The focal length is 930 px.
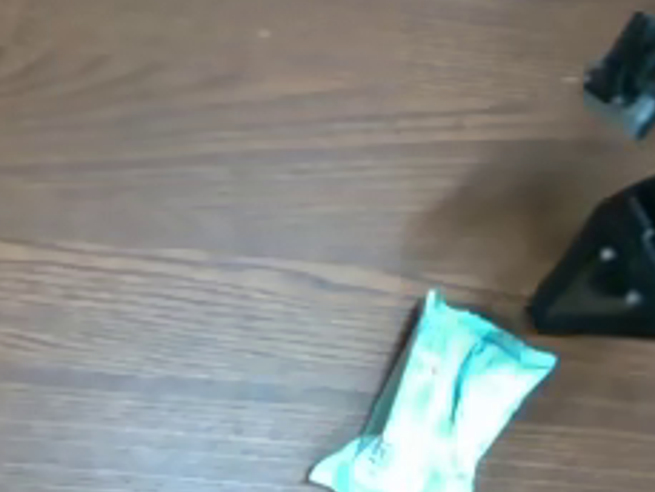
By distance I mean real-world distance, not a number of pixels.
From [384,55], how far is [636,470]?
0.946ft

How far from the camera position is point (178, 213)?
527mm

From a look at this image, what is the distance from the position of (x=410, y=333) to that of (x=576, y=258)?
0.429ft

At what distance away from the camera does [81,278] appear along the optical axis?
1.637ft

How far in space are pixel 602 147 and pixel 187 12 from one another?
0.277m

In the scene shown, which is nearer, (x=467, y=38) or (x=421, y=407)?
(x=421, y=407)

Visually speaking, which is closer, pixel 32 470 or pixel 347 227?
pixel 32 470

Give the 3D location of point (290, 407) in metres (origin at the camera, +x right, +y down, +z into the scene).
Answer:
(-0.022, 0.088, 0.506)

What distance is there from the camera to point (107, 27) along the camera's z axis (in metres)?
0.556

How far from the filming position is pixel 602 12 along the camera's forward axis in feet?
2.152

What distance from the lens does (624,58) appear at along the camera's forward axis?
0.436m

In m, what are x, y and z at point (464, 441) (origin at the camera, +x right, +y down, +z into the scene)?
(0.070, 0.102, 0.494)

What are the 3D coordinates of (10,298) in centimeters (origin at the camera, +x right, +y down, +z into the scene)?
(-17.2, 2.9, 48.5)

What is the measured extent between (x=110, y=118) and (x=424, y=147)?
193 millimetres

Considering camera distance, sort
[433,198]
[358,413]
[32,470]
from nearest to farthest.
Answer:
[32,470] → [358,413] → [433,198]

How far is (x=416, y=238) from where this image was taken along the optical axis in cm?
56.0

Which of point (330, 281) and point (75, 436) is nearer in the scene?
point (75, 436)

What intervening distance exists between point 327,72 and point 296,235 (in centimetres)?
11.2

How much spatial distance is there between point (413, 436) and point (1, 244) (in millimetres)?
243

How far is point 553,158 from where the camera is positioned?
604 mm

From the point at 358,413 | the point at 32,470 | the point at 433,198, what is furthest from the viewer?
the point at 433,198

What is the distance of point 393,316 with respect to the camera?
53.9cm

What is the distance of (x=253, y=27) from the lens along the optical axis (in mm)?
582
